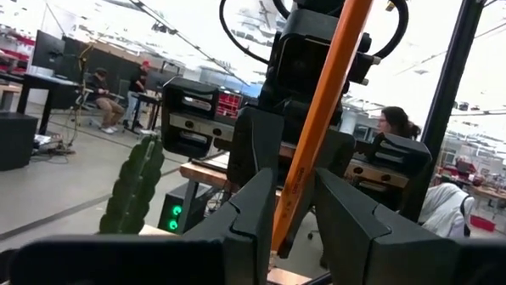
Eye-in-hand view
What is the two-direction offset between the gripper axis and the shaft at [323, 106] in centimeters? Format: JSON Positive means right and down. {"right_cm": 0.8, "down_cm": -3.1}
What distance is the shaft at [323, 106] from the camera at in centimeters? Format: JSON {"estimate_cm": 10.0}
